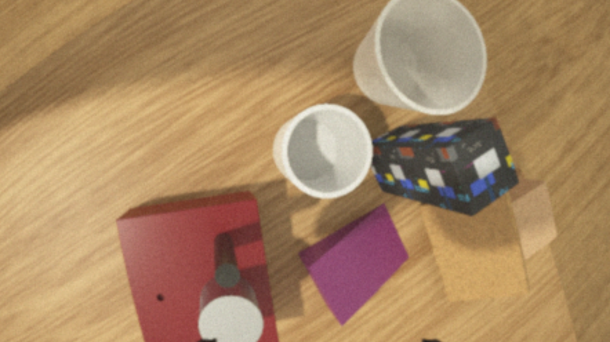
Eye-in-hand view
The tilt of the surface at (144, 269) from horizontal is 0°.
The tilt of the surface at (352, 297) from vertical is 64°.
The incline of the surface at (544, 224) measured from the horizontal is 0°.
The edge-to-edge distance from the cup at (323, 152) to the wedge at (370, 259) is 4 centimeters.
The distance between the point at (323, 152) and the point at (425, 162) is 10 centimeters.
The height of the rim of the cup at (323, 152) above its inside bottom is 6 centimeters.
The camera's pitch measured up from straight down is 13°.
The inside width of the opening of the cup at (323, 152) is 5 centimeters.
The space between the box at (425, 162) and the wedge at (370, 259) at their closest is 1 centimeter.
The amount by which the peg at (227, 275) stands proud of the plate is 7 centimeters.
